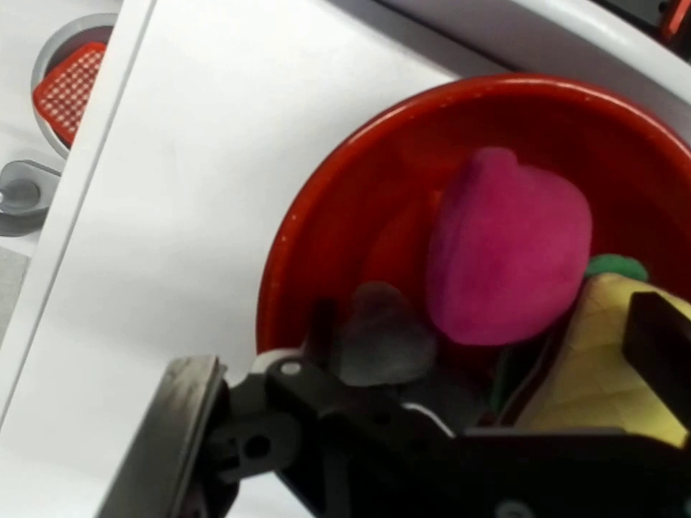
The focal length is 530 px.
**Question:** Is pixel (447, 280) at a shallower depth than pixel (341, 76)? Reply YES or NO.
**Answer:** YES

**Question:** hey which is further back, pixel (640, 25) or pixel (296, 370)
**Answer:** Pixel (640, 25) is the farther one.

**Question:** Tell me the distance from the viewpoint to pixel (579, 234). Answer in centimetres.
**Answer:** Its depth is about 14.9 cm.

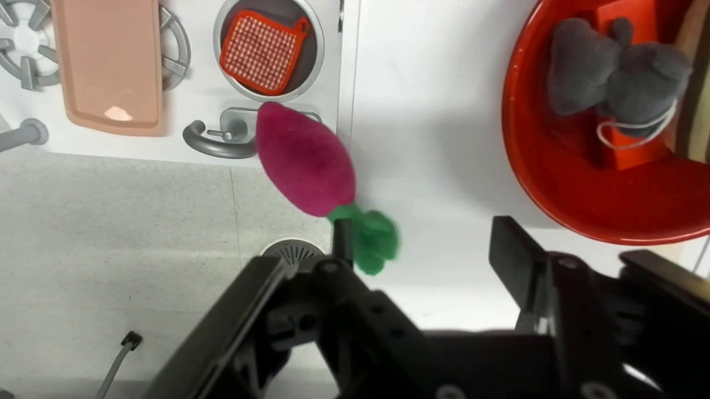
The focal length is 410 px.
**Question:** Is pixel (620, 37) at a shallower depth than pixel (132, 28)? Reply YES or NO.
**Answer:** YES

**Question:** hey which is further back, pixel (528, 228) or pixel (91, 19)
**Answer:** Pixel (91, 19) is the farther one.

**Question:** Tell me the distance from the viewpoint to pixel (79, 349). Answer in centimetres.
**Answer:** Its depth is about 141.9 cm.

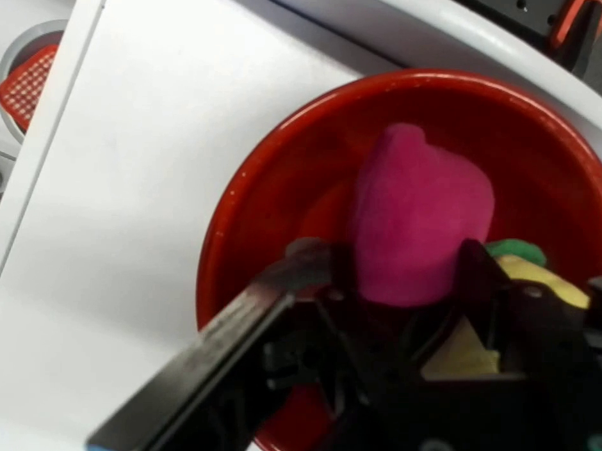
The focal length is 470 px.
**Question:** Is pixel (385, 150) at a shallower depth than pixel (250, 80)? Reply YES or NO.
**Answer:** YES

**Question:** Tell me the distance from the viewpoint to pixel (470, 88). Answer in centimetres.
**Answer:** Its depth is about 15.5 cm.

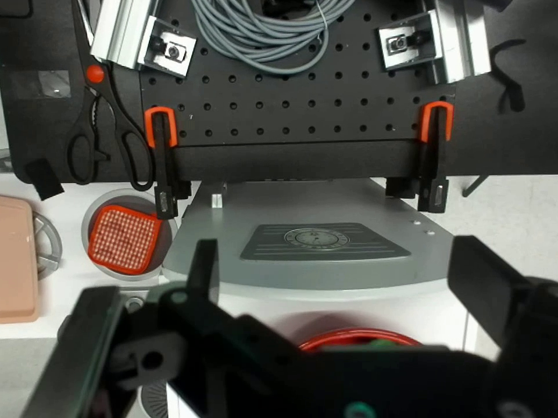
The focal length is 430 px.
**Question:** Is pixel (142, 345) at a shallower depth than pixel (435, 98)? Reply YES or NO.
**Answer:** YES

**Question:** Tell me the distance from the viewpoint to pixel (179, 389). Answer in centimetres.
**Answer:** Its depth is about 11.2 cm.

